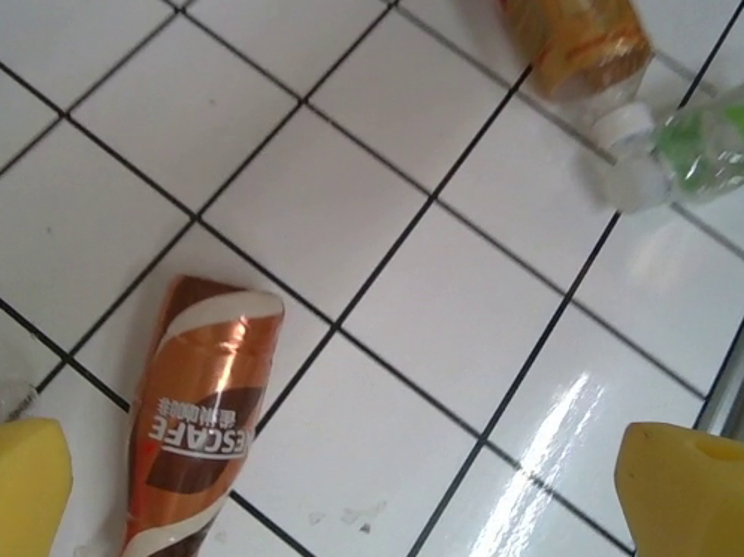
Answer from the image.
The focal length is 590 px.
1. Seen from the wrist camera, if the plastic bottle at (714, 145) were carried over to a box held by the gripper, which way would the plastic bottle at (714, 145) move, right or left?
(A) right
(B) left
B
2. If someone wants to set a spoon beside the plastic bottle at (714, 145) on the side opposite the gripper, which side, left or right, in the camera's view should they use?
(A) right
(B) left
A
